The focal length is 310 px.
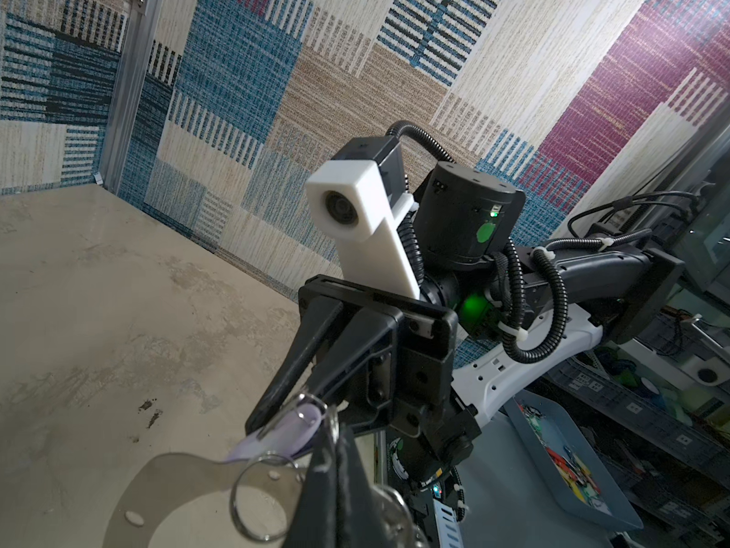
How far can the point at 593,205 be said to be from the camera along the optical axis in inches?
24.57

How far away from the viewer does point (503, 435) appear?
0.718 metres

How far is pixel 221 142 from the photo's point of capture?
0.609 meters

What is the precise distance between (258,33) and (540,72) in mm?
503

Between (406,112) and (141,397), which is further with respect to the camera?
(406,112)

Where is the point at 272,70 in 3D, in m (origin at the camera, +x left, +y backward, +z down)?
(0.178, -0.559, -0.363)

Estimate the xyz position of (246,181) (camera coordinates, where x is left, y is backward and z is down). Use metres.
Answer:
(0.257, -0.634, -0.186)

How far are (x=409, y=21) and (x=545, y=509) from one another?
842 millimetres

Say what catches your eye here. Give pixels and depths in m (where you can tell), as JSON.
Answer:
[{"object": "key ring", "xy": [233, 502]}, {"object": "lilac-headed key", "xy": [287, 435], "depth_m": 0.126}]

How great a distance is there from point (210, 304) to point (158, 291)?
0.273 ft

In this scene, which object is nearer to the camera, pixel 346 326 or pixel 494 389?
pixel 346 326

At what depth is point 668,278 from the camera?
0.388m

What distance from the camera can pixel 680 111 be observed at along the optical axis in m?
0.562

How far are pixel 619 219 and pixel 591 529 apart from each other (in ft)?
1.790

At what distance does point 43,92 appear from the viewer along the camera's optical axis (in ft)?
1.483

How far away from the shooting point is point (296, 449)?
126 millimetres

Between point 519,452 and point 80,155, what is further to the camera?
point 519,452

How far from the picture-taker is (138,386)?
348mm
